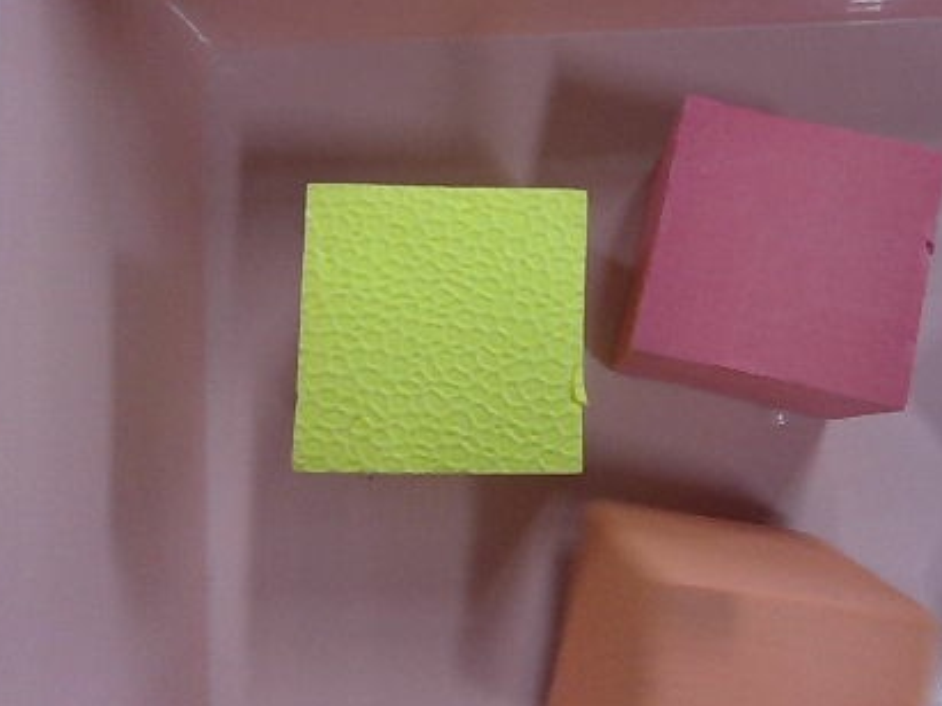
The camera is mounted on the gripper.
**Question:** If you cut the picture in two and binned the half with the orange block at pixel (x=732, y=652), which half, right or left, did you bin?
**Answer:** Right.

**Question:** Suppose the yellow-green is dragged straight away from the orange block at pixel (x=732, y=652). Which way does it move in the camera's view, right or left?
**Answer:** Left.

